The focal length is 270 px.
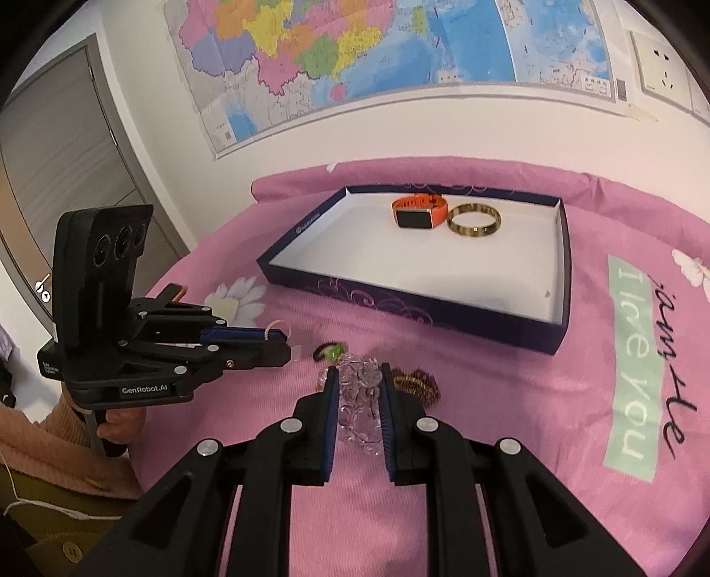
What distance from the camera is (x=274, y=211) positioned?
468 millimetres

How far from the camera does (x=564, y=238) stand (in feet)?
0.612

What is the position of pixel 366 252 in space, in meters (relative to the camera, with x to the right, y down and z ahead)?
(0.010, -0.058, 0.286)

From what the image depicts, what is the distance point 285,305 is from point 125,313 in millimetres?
155

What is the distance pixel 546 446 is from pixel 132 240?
28.3 cm

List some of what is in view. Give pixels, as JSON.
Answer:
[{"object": "gold bangle", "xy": [474, 221]}, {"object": "door", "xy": [53, 178]}, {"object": "clear crystal bead bracelet", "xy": [360, 400]}, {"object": "green text strip", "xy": [630, 364]}, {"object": "wall map", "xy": [355, 58]}, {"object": "dark red beaded bracelet", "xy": [417, 382]}]

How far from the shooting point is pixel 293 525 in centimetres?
11.9

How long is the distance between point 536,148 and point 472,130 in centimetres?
9.1

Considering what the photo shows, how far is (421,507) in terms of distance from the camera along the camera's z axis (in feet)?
0.368

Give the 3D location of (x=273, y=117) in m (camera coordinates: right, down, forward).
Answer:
(-0.172, -0.393, 0.445)

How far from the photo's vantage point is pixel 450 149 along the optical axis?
1.078 feet

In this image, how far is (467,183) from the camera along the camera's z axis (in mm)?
327

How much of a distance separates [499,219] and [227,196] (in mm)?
822

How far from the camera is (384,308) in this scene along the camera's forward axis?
21.5cm

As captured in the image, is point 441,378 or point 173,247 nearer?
point 441,378

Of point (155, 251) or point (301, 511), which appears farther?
point (155, 251)

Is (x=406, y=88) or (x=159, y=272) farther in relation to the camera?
(x=159, y=272)

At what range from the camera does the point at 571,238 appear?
0.209 meters
